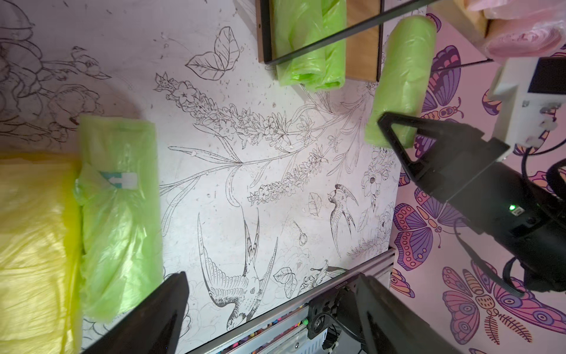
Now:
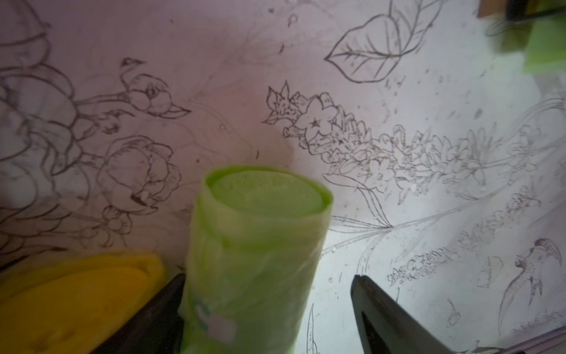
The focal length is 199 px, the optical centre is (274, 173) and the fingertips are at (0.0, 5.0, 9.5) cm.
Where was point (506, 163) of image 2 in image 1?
[298, 134]
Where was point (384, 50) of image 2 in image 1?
[215, 67]
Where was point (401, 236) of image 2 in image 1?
[249, 170]
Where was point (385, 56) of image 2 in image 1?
[216, 69]
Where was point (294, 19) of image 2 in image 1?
[167, 45]
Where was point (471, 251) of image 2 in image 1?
[298, 186]
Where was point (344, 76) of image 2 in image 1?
[196, 74]
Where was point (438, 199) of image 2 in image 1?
[266, 149]
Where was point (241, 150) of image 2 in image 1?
[142, 102]
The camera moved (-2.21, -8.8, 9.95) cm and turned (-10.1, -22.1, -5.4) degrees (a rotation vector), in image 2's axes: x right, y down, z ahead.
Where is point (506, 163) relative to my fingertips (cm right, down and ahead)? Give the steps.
In image 1: (298, 134)
Lens distortion: small
With the camera's turn undone = (298, 134) rotated by (10.1, 22.1, 5.4) degrees = (395, 94)
Disparity in x = 395 - 506 = -111 px
Pixels from centre = 395 - 274 = 121 px
Depth = (focal length * move right - pixels from centre * move ahead) / disparity = (199 * (-2.21) - 121 * 9.95) / (-111) = (-439.79 - 1203.95) / (-111) = -1643.74 / (-111) = 14.8 cm
Right of the camera: about 17.4 cm
Down from the camera: about -0.7 cm
From the fingertips = (right, down, depth) - fingertips = (17.4, -0.7, 14.8) - (0.0, 5.0, 9.5) = (17.4, -5.7, 5.3) cm
Between the fingers? no
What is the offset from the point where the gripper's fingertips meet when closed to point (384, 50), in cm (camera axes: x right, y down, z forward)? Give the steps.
In image 1: (215, 67)
Lens distortion: small
With the camera's turn undone = (215, 67) rotated by (10.1, 22.1, 5.4) degrees = (304, 19)
Disparity in x = 304 - 384 = -80 px
Pixels from centre = 304 - 274 = 30 px
Depth = (focal length * move right - pixels from centre * move ahead) / disparity = (199 * (-2.21) - 30 * 9.95) / (-80) = (-439.79 - 298.5) / (-80) = -738.29 / (-80) = 9.2 cm
Right of the camera: about 5.1 cm
Down from the camera: about -5.4 cm
From the fingertips = (right, down, depth) - fingertips = (5.1, -5.4, 9.2) - (0.0, 5.0, 9.5) = (5.1, -10.4, -0.3) cm
Between the fingers? no
